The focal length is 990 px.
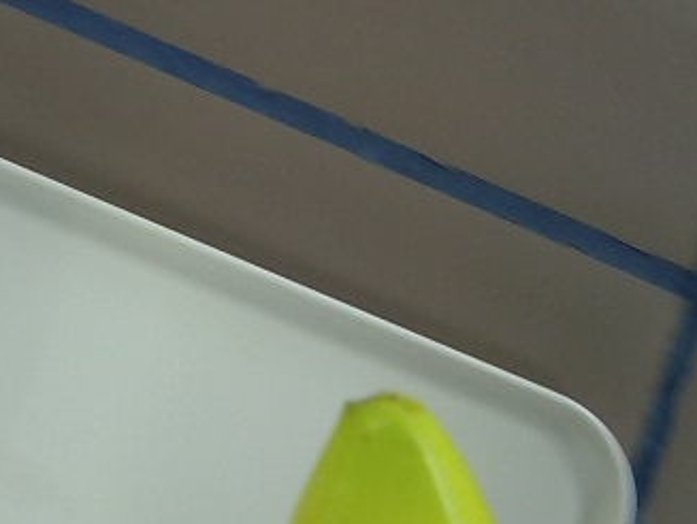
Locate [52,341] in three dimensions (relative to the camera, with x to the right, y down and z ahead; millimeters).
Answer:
(-98, 26, 324)

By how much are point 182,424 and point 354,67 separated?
136 mm

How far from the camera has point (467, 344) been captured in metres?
0.344

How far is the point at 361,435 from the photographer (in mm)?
169

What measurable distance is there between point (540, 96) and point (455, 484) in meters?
0.219

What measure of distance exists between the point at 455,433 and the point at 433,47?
0.134 m

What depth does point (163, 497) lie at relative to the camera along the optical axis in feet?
1.069

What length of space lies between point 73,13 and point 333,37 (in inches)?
3.50

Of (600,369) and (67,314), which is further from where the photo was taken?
(600,369)

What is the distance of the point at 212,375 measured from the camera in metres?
0.330

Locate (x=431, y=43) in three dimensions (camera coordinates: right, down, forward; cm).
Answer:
(2.9, -7.6, 34.8)

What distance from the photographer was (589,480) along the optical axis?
1.124ft

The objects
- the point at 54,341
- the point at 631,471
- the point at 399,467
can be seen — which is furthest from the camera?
the point at 631,471

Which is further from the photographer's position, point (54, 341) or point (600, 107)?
point (600, 107)

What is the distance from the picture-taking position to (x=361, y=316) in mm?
333

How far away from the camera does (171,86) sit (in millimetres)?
335

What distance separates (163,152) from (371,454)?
0.195 metres

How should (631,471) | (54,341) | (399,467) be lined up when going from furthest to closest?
(631,471), (54,341), (399,467)

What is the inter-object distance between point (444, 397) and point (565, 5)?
0.476 feet

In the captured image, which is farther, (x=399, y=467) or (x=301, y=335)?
(x=301, y=335)

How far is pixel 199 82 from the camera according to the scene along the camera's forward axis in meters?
0.336

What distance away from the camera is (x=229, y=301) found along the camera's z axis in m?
0.332

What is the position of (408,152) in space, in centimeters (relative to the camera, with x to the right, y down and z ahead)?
(2.1, -3.8, 34.5)
